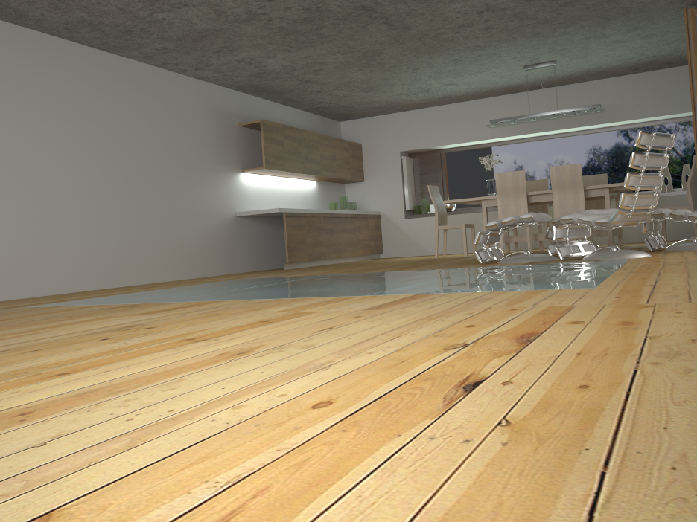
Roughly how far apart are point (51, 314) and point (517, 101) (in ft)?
27.3

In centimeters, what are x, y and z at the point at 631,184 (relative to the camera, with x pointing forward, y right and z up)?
(503, 217, 59)

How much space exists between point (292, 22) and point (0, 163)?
2.92 metres

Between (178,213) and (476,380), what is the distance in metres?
6.88

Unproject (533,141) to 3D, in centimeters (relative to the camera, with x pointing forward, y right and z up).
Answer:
(1053, 298, 192)

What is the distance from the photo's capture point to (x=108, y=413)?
1.17 metres

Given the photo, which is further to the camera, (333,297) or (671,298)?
(333,297)

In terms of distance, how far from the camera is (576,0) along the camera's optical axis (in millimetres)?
6202

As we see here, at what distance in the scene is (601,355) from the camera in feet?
4.46

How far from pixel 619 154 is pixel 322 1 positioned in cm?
609

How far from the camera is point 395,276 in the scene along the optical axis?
5045 millimetres

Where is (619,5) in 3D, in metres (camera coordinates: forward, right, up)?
(6.43, 2.69, 2.54)

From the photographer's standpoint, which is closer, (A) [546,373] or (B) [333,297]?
(A) [546,373]

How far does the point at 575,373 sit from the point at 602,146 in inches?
383

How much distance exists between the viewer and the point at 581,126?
979 cm

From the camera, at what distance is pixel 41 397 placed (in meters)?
1.35

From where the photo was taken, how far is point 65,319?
3247 mm

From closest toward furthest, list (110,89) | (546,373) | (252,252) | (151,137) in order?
(546,373)
(110,89)
(151,137)
(252,252)

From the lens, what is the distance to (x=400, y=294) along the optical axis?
3.30m

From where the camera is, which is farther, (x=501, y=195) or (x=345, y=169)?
(x=345, y=169)

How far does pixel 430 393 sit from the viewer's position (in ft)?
3.71

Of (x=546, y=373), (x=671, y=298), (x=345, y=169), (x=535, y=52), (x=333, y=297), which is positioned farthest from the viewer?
(x=345, y=169)

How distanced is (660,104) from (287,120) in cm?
543
